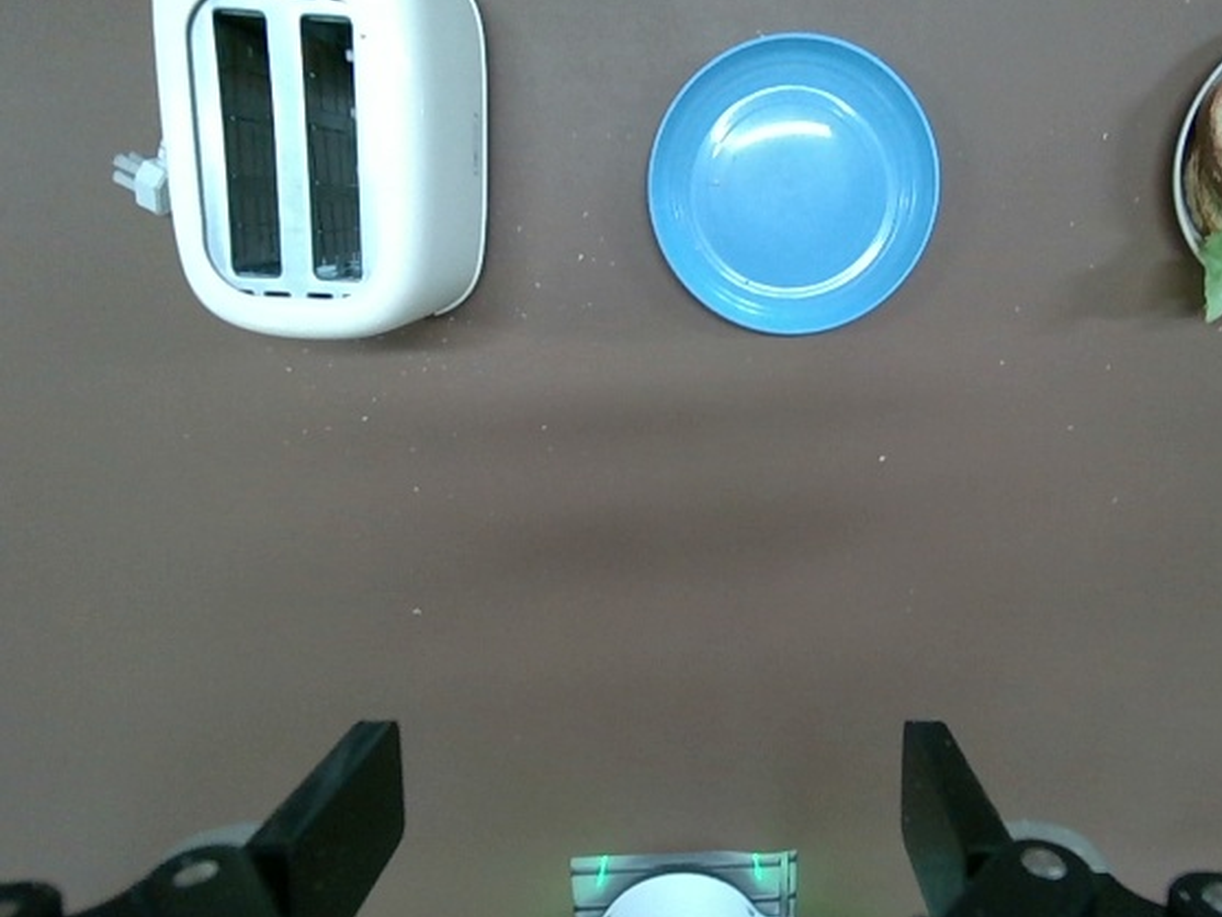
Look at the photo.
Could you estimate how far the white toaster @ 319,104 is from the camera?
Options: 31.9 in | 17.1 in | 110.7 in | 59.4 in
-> 17.1 in
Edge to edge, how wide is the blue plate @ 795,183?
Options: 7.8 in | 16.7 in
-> 7.8 in
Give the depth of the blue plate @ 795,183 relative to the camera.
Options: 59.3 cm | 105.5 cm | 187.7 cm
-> 59.3 cm
